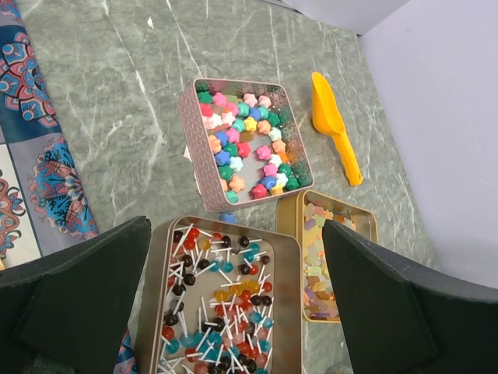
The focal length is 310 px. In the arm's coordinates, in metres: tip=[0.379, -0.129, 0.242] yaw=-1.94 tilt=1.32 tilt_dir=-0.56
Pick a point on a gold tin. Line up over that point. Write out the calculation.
Gold tin: at (289, 206)
Spot straight below the gripper: (119, 269)
Offset right in the image ≈ 0.219 m
Offset up in the image ≈ 0.105 m
Image right, in the arm's axes = (cos(yaw), sin(yaw)) = (cos(-1.94), sin(-1.94)) = (-0.361, -0.933)
Image up, in the arm's axes = (-sin(yaw), cos(yaw)) = (0.933, -0.361)
Move = offset right × image right + offset up × image up = 0.219 × (-0.361, -0.933) + 0.105 × (0.933, -0.361) = (0.019, -0.242) m
Target = tip + move = (0.379, -0.129) + (0.019, -0.242) = (0.398, -0.371) m
Distance to move = √(0.019² + (-0.242)²) = 0.243 m
Lined up already (within 0.02 m)? 0.243 ≥ 0.02, so no
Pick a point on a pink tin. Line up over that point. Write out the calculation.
Pink tin: at (215, 200)
Spot straight below the gripper: (119, 269)
Offset right in the image ≈ 0.095 m
Offset up in the image ≈ 0.089 m
Image right, in the arm's axes = (cos(yaw), sin(yaw)) = (cos(-1.94), sin(-1.94)) = (-0.361, -0.933)
Image up, in the arm's axes = (-sin(yaw), cos(yaw)) = (0.933, -0.361)
Move = offset right × image right + offset up × image up = 0.095 × (-0.361, -0.933) + 0.089 × (0.933, -0.361) = (0.049, -0.121) m
Target = tip + move = (0.379, -0.129) + (0.049, -0.121) = (0.428, -0.250) m
Distance to move = √(0.049² + (-0.121)²) = 0.131 m
Lined up already (within 0.02 m)? 0.131 ≥ 0.02, so no
